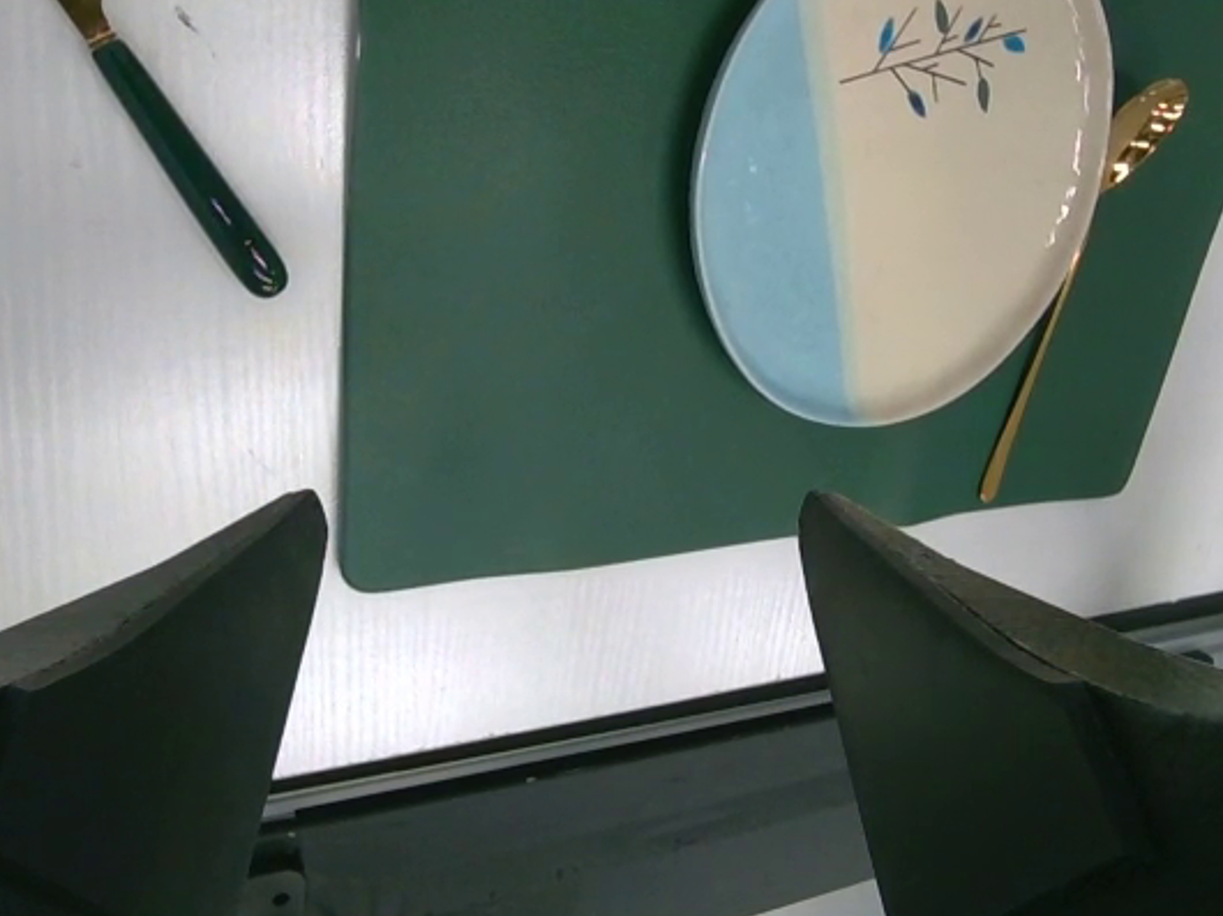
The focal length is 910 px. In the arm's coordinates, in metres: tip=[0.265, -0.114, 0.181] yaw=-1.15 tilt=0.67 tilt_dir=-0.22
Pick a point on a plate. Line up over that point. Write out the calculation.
Plate: at (898, 151)
Where the gripper would land: (344, 292)
Gap right in the image: about 0.215 m
Gap up in the image: about 0.037 m
Image right, in the arm's axes = (cos(yaw), sin(yaw)) = (cos(-1.15), sin(-1.15)) = (0.408, -0.913)
Image up, in the arm's axes = (-sin(yaw), cos(yaw)) = (0.913, 0.408)
Move = gap right * image right + gap up * image up = 0.215 * (0.408, -0.913) + 0.037 * (0.913, 0.408) = (0.122, -0.181) m
Target = tip + move = (0.265, -0.114) + (0.122, -0.181) = (0.387, -0.295) m
Length of the move = sqrt(0.122^2 + (-0.181)^2) = 0.218 m
Lined up before moving (within 0.02 m)? 0.218 >= 0.02, so no
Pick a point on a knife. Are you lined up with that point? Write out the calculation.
Knife: at (137, 70)
Where the gripper would land: (344, 292)
Gap right in the image: about -0.052 m
Gap up in the image: about 0.068 m
Image right, in the arm's axes = (cos(yaw), sin(yaw)) = (cos(-1.15), sin(-1.15)) = (0.408, -0.913)
Image up, in the arm's axes = (-sin(yaw), cos(yaw)) = (0.913, 0.408)
Move = gap right * image right + gap up * image up = -0.052 * (0.408, -0.913) + 0.068 * (0.913, 0.408) = (0.041, 0.075) m
Target = tip + move = (0.265, -0.114) + (0.041, 0.075) = (0.306, -0.039) m
Length of the move = sqrt(0.041^2 + 0.075^2) = 0.085 m
Lined up (within 0.02 m)? 0.085 >= 0.02, so no
